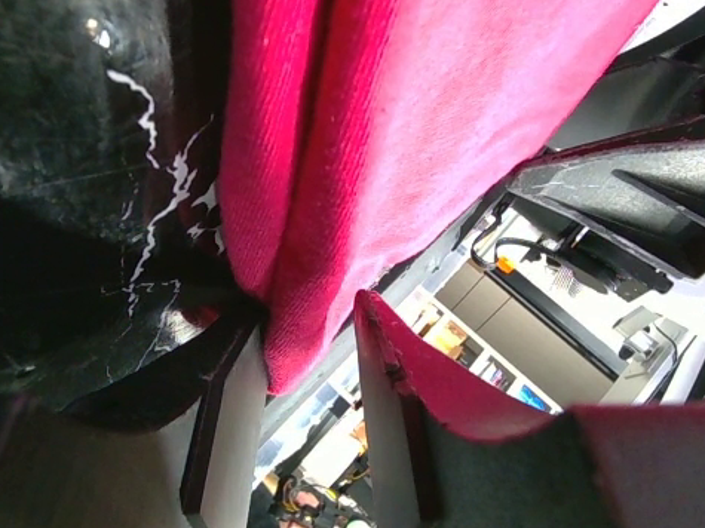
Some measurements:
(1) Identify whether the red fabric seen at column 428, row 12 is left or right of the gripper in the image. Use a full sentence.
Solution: With respect to the fingers, the red fabric seen at column 428, row 12 is located on the right.
